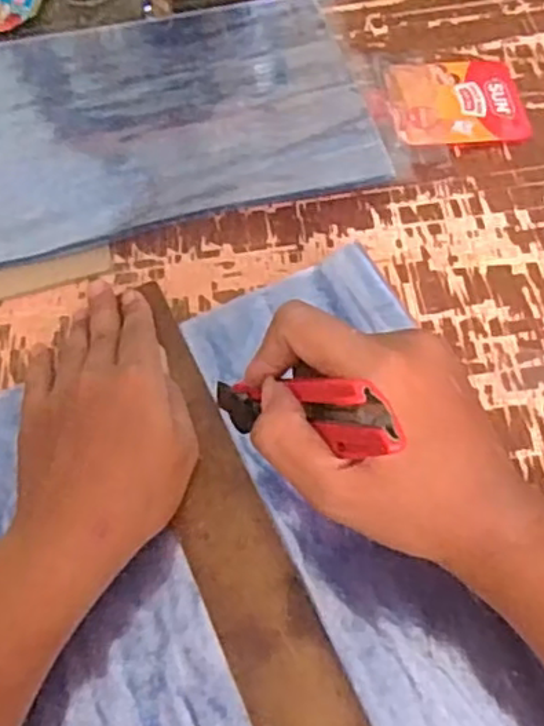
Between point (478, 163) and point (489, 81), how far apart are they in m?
0.090

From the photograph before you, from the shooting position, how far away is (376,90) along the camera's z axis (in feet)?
1.966

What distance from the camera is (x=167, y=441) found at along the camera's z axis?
399 mm

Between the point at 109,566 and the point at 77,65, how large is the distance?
18.27 inches

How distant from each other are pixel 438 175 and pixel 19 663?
16.08 inches

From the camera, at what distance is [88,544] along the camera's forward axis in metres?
0.365

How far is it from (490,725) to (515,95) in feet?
1.480

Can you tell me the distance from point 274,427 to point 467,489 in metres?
0.083

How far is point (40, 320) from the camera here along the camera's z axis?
1.691 ft

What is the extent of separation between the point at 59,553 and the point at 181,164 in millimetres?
308

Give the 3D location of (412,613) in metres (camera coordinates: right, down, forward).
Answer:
(0.067, 0.119, 0.372)

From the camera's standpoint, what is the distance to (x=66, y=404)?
0.402 metres

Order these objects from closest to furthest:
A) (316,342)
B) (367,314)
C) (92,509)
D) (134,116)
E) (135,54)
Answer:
(316,342) → (92,509) → (367,314) → (134,116) → (135,54)

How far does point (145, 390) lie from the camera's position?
40.5 centimetres

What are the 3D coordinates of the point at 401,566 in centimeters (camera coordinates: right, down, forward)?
(6.4, 10.1, 38.5)

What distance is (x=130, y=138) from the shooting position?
1.912 ft

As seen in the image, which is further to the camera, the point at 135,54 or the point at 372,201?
the point at 135,54

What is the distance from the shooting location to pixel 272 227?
54.0cm

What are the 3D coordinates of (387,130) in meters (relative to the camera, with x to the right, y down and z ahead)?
(0.086, -0.172, 0.570)

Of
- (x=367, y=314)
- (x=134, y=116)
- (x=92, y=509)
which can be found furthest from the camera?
(x=134, y=116)

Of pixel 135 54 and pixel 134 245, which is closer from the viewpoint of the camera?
pixel 134 245

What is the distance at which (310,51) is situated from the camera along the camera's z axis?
642 mm

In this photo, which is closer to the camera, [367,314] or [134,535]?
[134,535]
